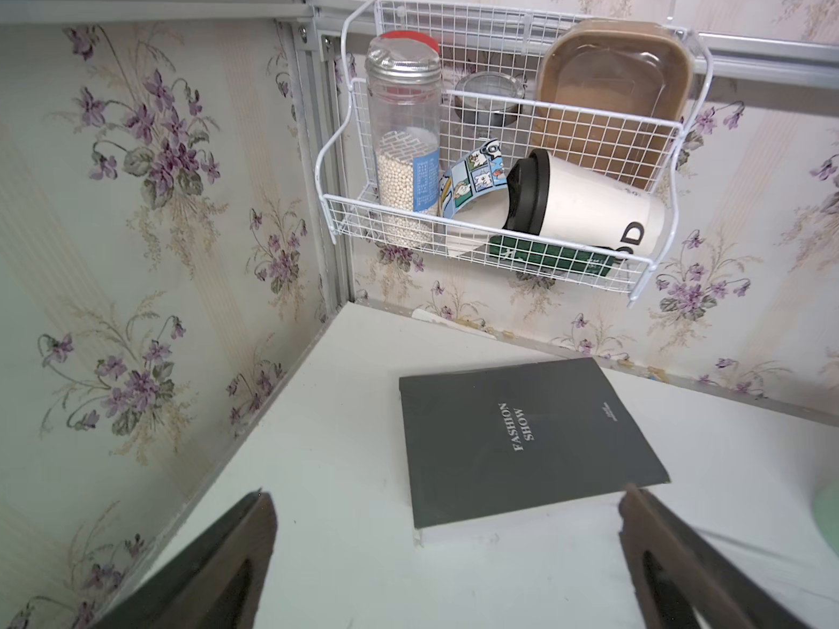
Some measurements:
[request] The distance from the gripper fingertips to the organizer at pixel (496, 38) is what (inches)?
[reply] ~16.4 inches
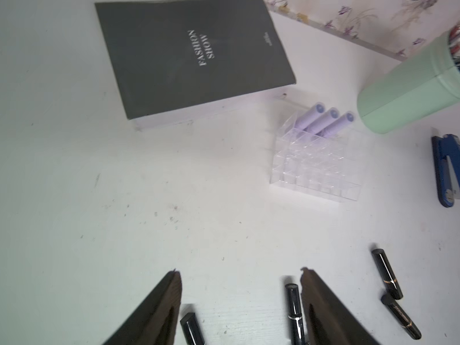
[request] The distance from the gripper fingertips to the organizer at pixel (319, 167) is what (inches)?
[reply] ~12.0 inches
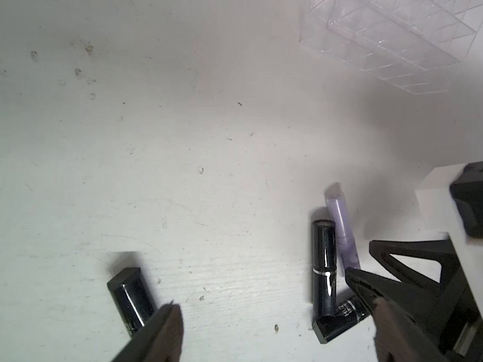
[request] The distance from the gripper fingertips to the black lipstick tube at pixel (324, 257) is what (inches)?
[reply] ~6.2 inches
